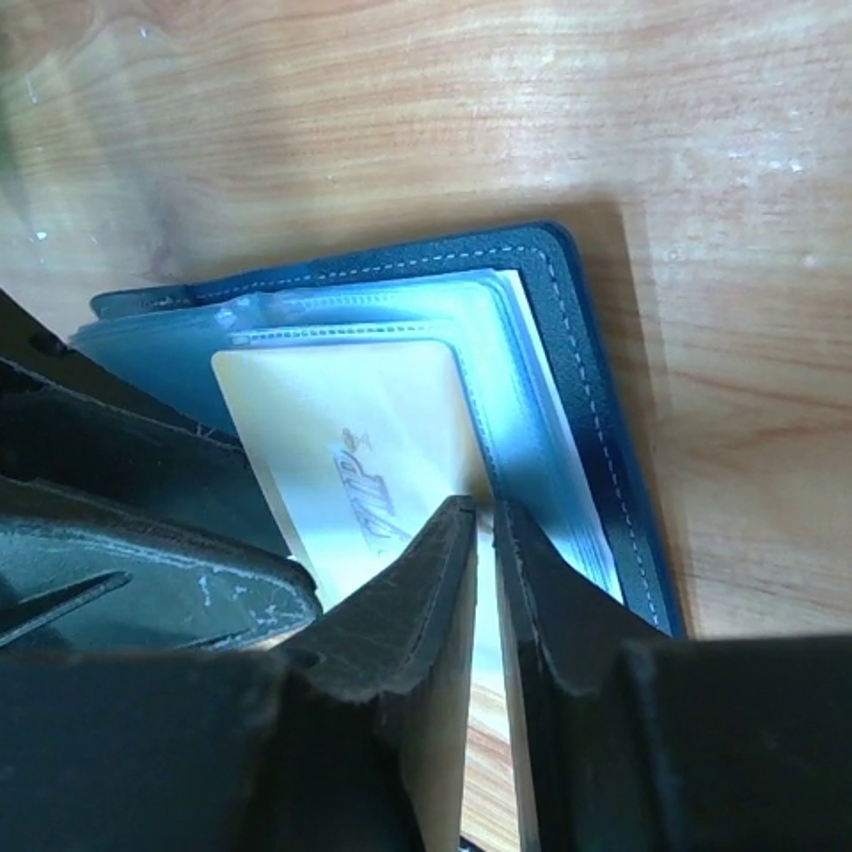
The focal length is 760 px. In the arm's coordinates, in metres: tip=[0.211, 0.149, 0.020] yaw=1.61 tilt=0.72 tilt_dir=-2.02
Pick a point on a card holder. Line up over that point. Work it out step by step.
Card holder: at (533, 249)
Where the gripper would land: (508, 480)
Offset right in the picture ~ 0.012 m
Offset up in the picture ~ 0.056 m
Picture right, in the arm's axes = (cos(yaw), sin(yaw)) = (cos(1.61), sin(1.61)) = (-0.039, 0.999)
Picture up, in the arm's axes = (-sin(yaw), cos(yaw)) = (-0.999, -0.039)
Move = offset right * picture right + offset up * picture up = 0.012 * (-0.039, 0.999) + 0.056 * (-0.999, -0.039) = (-0.056, 0.010) m
Target = tip + move = (0.211, 0.149) + (-0.056, 0.010) = (0.155, 0.159) m
Distance to move = sqrt((-0.056)**2 + 0.010**2) = 0.057 m
Lined up to begin with (within 0.02 m)? 0.057 >= 0.02, so no
